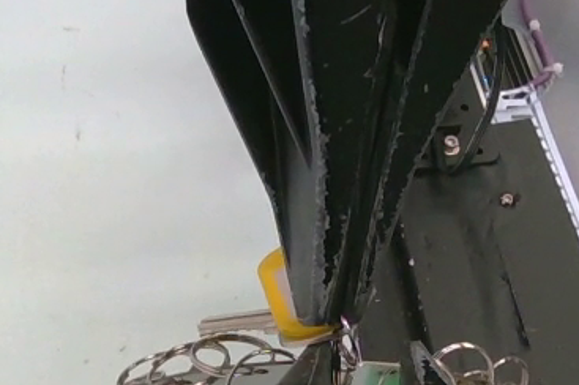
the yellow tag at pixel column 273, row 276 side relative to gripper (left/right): left
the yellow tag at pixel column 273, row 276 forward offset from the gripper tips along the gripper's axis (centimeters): 1.5
